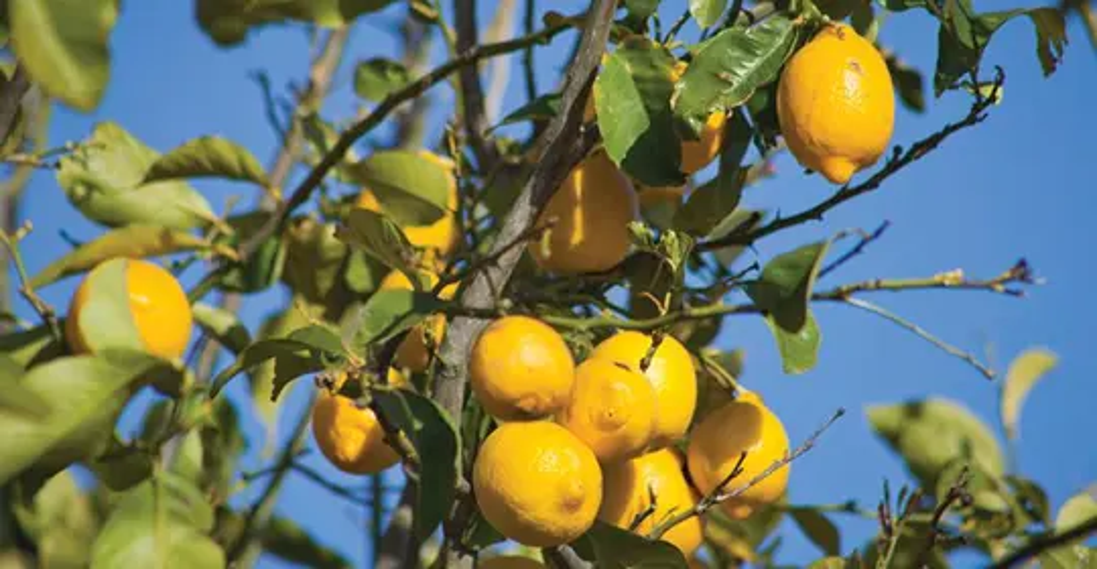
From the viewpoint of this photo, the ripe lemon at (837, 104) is 4 feet away.
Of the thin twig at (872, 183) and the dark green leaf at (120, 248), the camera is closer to the thin twig.
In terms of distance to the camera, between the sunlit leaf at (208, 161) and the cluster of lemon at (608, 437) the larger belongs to the sunlit leaf.
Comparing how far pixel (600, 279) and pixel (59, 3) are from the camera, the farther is pixel (600, 279).
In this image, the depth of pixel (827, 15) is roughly 4 feet.
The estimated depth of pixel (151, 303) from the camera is 4 feet.
